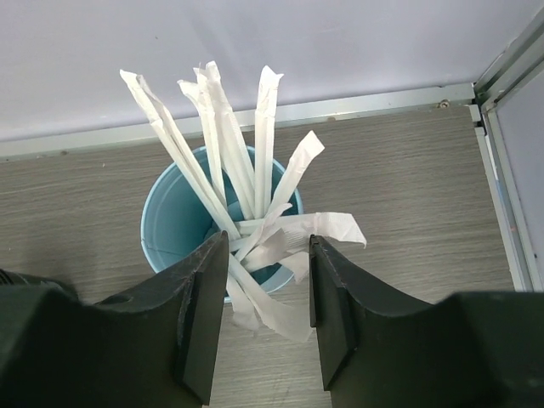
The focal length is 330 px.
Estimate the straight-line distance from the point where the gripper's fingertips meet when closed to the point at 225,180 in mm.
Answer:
110

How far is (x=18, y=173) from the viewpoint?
41.1 centimetres

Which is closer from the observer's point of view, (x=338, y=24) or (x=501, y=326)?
(x=501, y=326)

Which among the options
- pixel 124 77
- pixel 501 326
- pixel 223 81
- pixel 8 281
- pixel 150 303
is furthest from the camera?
pixel 223 81

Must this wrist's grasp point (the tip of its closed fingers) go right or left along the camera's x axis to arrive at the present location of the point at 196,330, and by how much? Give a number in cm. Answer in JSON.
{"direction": "left", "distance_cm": 1.8}

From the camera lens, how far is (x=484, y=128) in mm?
385

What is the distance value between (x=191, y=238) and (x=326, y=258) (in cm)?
21.0

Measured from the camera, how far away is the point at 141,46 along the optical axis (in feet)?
0.988

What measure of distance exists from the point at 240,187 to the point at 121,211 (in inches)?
8.26

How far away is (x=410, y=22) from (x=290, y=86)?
0.136 m

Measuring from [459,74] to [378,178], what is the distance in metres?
0.161

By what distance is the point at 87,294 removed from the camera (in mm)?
367

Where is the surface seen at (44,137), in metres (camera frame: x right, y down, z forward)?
(-0.299, -0.087, 0.431)

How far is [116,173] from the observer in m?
0.399

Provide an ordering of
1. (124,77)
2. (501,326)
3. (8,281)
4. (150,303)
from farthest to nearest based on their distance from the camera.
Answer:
(8,281) → (124,77) → (150,303) → (501,326)

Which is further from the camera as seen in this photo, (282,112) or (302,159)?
(282,112)

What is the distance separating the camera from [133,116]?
411mm

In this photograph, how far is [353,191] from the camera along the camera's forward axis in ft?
1.209

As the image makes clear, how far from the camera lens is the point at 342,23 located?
0.967 feet

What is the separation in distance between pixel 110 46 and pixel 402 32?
0.889 ft

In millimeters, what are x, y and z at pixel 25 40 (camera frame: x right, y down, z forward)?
(-212, -140, 282)

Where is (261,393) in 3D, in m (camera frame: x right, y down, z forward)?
(-0.012, 0.189, 0.328)

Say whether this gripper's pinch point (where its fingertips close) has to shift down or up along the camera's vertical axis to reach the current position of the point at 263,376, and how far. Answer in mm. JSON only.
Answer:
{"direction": "down", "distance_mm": 156}

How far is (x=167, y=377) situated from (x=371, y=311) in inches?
1.74

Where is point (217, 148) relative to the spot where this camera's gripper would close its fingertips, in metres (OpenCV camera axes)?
(-0.033, -0.053, 0.061)

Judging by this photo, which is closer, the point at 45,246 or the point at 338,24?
the point at 338,24

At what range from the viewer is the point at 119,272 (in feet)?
1.214
